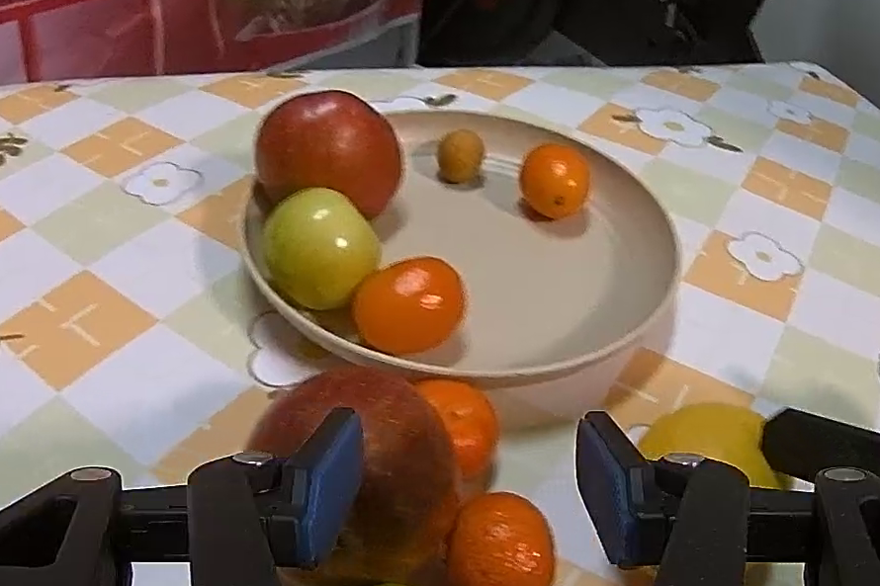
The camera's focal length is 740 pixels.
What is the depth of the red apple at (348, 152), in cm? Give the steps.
Physical size ≈ 6.7 cm
Opposite edges: (255, 139), (403, 161)
Size in pixels = √((403 - 255)² + (161 - 139)²) = 150 px
Depth = focal length × physical size / size in pixels = 740 × 6.7 / 150 = 33.1 cm
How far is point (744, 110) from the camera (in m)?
0.53
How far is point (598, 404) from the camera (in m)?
0.29
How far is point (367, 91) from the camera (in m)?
0.49
